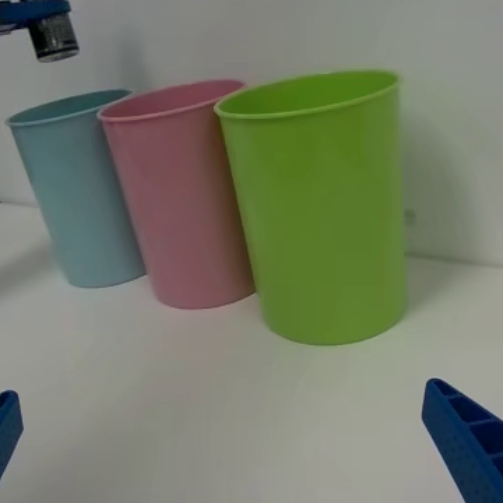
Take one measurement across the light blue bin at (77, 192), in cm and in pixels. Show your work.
Actual span ≈ 25.1 cm
Edges: (67, 98), (85, 287)
Apparent span = √((85 − 67)² + (287 − 98)²) = 190 px
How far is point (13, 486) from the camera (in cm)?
42.4
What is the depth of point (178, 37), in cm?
65.0
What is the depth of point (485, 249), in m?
0.554
